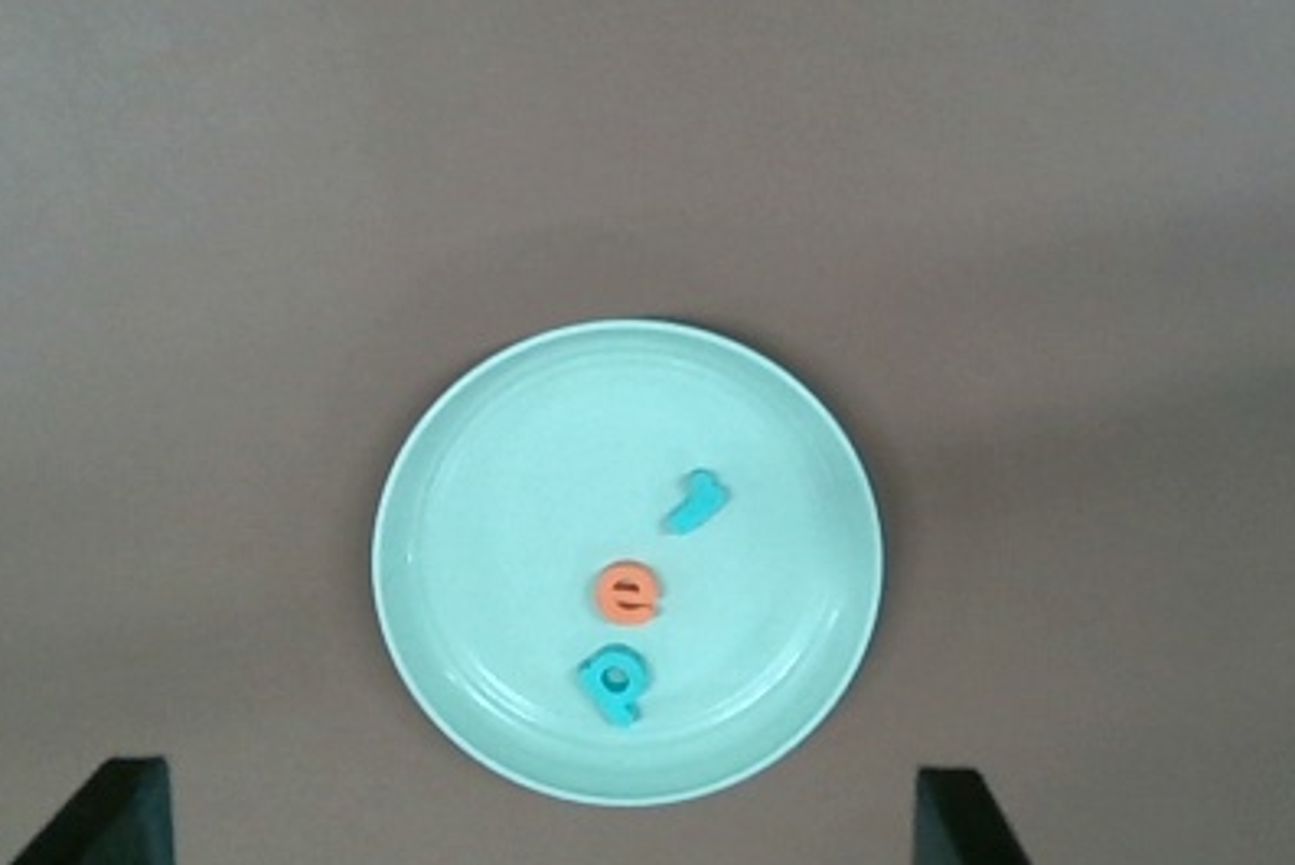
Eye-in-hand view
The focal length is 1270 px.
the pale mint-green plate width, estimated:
19.8 centimetres.
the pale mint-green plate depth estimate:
50.4 centimetres.
